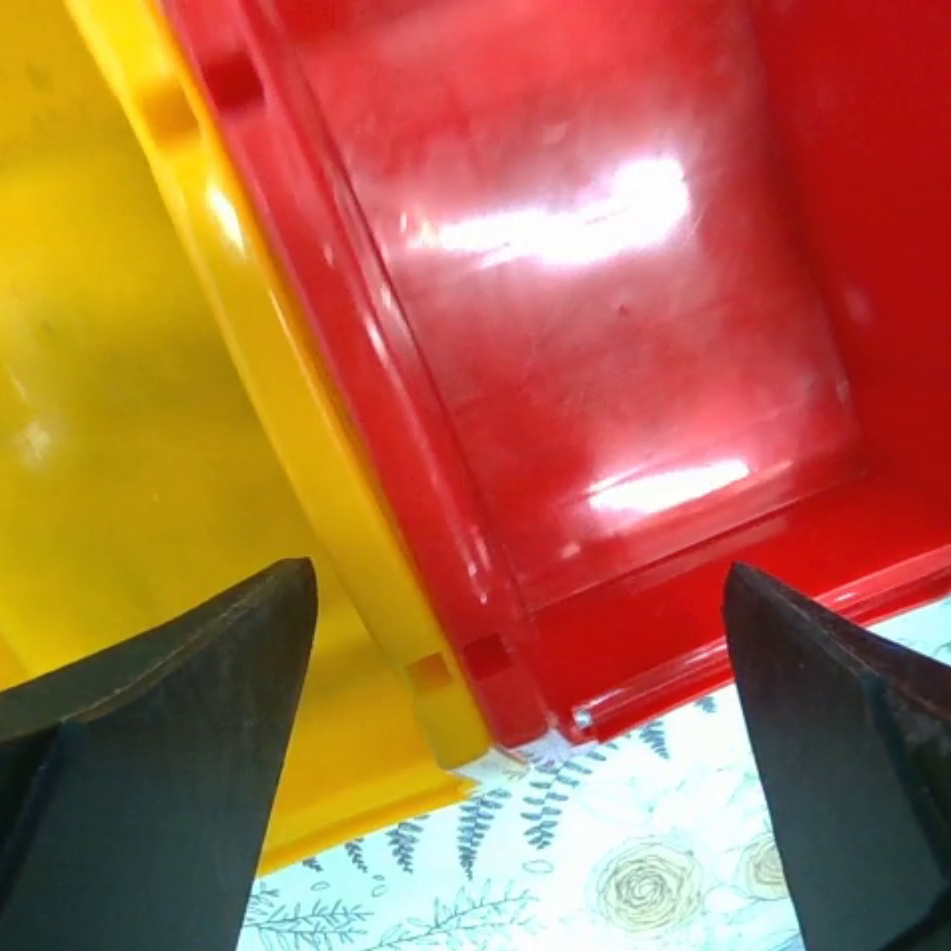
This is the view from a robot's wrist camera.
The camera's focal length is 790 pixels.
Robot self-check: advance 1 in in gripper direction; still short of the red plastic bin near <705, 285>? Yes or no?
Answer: Yes.
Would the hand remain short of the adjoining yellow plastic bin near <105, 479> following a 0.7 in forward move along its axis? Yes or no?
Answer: Yes.
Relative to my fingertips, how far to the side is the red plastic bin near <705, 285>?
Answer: 1.8 in to the right.
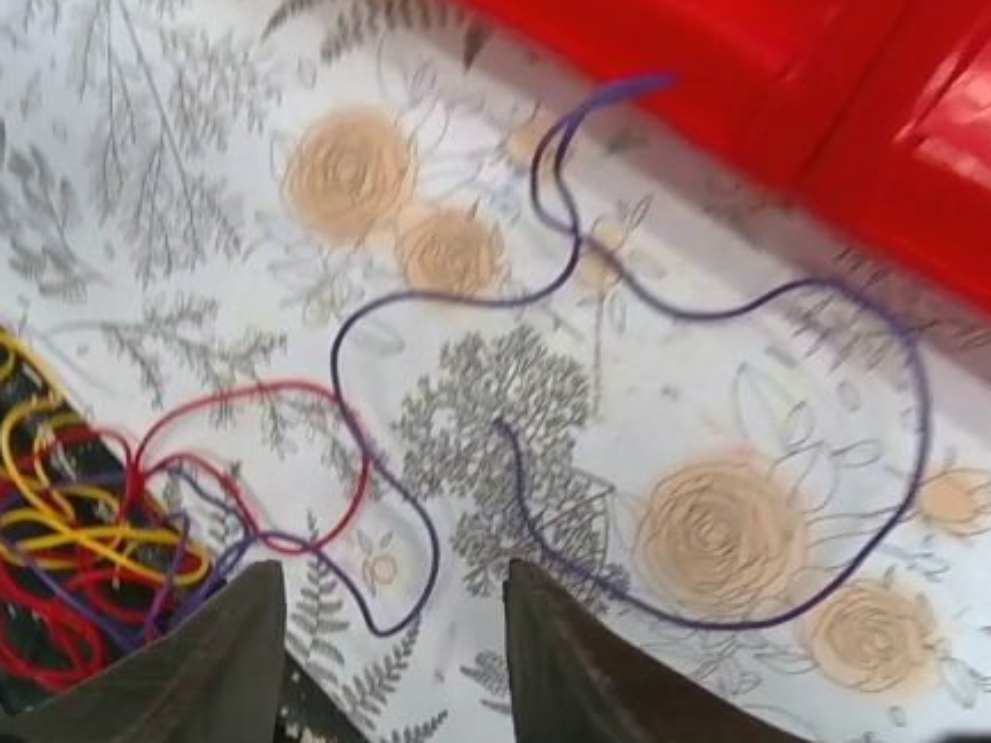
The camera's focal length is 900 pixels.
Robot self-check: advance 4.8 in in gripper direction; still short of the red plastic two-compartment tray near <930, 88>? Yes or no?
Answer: No.
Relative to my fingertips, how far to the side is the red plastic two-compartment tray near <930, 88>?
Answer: 4.0 in to the right.
